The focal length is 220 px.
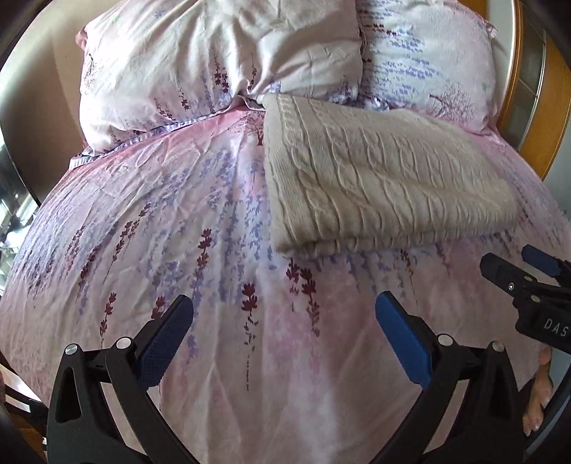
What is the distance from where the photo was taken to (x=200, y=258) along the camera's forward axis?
0.156m

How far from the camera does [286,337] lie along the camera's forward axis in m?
0.117

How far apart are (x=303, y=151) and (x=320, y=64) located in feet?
0.736

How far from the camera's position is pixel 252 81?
270 mm

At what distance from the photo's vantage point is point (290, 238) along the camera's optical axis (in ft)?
0.424

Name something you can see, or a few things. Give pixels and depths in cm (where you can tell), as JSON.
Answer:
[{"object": "bedspread", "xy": [178, 214], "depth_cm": 18.8}, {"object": "cable-knit sweater", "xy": [375, 178]}]

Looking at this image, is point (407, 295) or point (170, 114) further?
point (170, 114)

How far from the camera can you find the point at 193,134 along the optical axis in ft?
0.960

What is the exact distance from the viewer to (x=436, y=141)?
6.53 inches

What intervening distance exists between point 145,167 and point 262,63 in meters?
0.221

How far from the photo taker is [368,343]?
106 millimetres

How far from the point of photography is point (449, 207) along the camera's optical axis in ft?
0.411

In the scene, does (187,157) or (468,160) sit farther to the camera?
(187,157)

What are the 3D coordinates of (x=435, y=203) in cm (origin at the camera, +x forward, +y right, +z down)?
(12.6, 10.5, -2.0)

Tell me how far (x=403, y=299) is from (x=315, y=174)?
0.104 metres

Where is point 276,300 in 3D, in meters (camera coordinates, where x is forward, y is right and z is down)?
(0.131, -0.005, 0.042)

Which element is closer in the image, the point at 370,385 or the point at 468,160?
the point at 370,385

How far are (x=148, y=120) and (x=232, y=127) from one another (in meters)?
0.148
